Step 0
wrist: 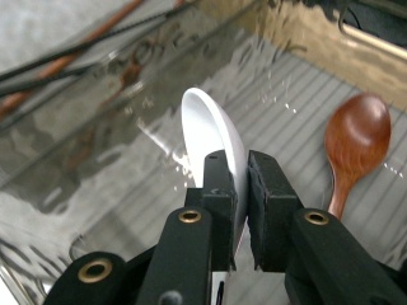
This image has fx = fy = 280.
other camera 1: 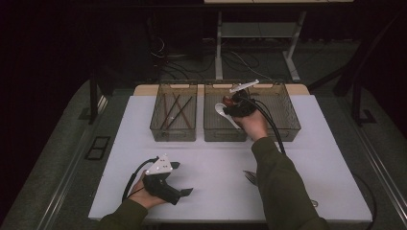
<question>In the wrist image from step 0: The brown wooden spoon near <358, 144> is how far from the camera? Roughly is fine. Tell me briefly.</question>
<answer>Roughly 7 in.</answer>
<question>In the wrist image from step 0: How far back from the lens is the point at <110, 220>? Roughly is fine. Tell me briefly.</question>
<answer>Its depth is about 7 in.</answer>
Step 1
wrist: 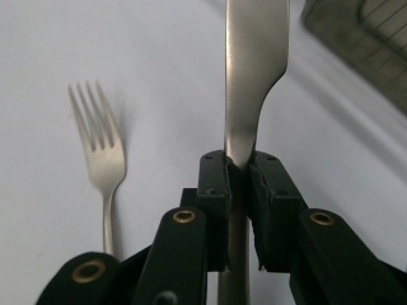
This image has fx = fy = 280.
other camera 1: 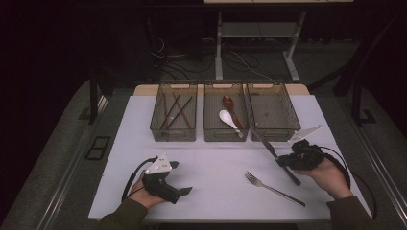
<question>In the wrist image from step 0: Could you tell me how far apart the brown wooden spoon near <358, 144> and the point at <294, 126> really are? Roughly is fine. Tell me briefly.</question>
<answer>Somewhere around 2 in.</answer>
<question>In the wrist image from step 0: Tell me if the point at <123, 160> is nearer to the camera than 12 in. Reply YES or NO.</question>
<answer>YES</answer>
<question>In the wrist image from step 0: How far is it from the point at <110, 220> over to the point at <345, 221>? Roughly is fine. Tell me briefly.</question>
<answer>It comes to 6 in.</answer>
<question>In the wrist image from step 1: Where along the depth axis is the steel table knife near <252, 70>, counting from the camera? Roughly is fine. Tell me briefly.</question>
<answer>Around 3 in.</answer>
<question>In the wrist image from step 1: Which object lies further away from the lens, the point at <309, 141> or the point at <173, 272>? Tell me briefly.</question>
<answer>I think the point at <309, 141>.</answer>
